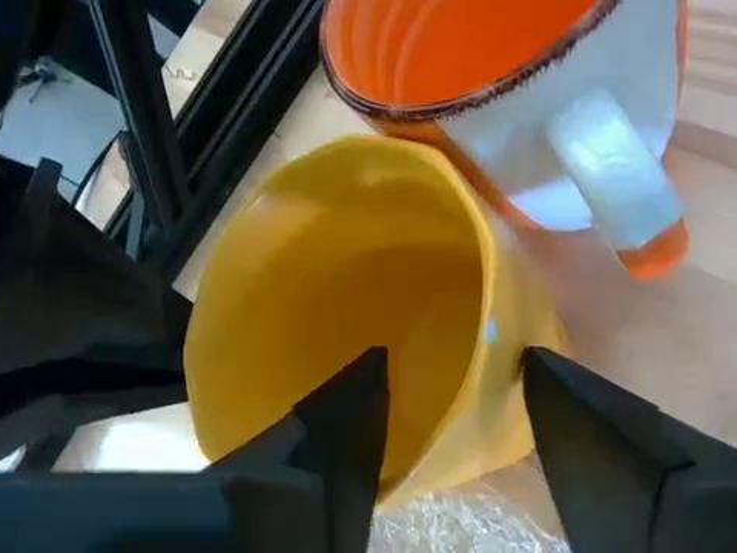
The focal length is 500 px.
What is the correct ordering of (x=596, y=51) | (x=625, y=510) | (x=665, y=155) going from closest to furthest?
1. (x=625, y=510)
2. (x=596, y=51)
3. (x=665, y=155)

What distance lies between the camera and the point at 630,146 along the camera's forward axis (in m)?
0.108

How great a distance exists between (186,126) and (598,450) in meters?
0.343

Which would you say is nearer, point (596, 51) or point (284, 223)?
point (596, 51)

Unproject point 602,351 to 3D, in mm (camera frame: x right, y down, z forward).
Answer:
(88, 28, 179)

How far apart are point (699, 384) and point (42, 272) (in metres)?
0.198

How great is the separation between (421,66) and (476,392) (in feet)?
0.391

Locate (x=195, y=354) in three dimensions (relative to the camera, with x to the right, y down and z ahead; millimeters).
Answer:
(-46, 21, 139)

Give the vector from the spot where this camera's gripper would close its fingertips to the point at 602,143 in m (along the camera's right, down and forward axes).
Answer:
(0.034, -0.051, 0.002)

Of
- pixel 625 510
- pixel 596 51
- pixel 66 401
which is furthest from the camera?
pixel 66 401

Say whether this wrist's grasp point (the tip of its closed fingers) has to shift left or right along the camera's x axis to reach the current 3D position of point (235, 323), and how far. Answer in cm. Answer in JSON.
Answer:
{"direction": "left", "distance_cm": 5.9}

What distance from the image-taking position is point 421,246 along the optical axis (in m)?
0.174

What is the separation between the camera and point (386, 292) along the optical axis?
0.619 feet

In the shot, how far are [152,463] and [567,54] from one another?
305 mm

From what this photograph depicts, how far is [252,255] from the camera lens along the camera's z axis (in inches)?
6.17

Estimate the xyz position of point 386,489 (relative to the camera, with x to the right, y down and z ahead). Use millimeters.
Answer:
(3, 40, 93)

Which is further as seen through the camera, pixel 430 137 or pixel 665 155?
pixel 665 155

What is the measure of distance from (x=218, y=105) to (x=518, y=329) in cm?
31.1

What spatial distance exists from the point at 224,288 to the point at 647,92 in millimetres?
130

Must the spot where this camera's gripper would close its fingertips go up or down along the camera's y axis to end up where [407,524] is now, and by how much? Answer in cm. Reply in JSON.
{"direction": "down", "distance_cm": 8.2}

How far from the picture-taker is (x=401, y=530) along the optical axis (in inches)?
7.98

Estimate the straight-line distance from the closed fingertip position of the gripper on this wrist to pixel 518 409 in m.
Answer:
0.023

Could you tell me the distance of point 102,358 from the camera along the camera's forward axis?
0.143 metres

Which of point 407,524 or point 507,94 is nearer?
point 507,94

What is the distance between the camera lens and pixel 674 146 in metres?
0.187

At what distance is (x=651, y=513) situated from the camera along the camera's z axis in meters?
0.057

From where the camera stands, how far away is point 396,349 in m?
0.196
